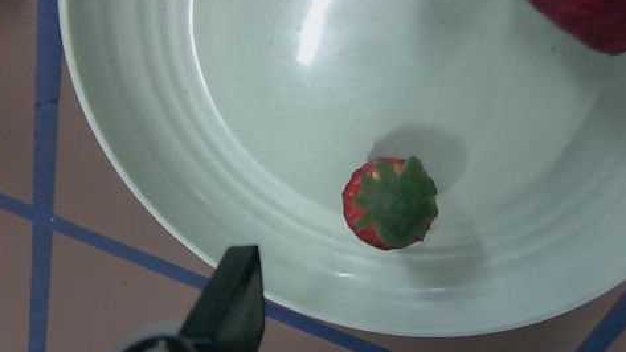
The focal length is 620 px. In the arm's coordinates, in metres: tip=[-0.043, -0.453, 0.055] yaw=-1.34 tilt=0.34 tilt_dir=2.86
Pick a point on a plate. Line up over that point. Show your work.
Plate: at (293, 8)
Where the gripper would land: (467, 145)
Offset right in the picture ≈ -0.055 m
Offset up in the picture ≈ 0.047 m
Picture right, in the arm's axes = (cos(yaw), sin(yaw)) = (cos(-1.34), sin(-1.34)) = (0.229, -0.973)
Picture up, in the arm's axes = (-sin(yaw), cos(yaw)) = (0.973, 0.229)
Move = offset right × picture right + offset up × picture up = -0.055 × (0.229, -0.973) + 0.047 × (0.973, 0.229) = (0.033, 0.064) m
New position = tip + move = (-0.043, -0.453) + (0.033, 0.064) = (-0.010, -0.389) m
Length of the move = √(0.033² + 0.064²) = 0.072 m
Lined up to begin with (within 0.02 m)? 0.072 ≥ 0.02, so no
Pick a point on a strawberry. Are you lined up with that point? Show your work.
Strawberry: at (389, 193)
Where the gripper would land: (467, 145)
Offset right in the picture ≈ -0.022 m
Offset up in the picture ≈ -0.006 m
Picture right, in the arm's axes = (cos(yaw), sin(yaw)) = (cos(-1.34), sin(-1.34)) = (0.229, -0.973)
Picture up, in the arm's axes = (-sin(yaw), cos(yaw)) = (0.973, 0.229)
Move = offset right × picture right + offset up × picture up = -0.022 × (0.229, -0.973) + (-0.006) × (0.973, 0.229) = (-0.011, 0.020) m
New position = tip + move = (-0.043, -0.453) + (-0.011, 0.020) = (-0.054, -0.433) m
Length of the move = √((-0.011)² + 0.020²) = 0.023 m
Lined up (within 0.02 m)? 0.023 ≥ 0.02, so no
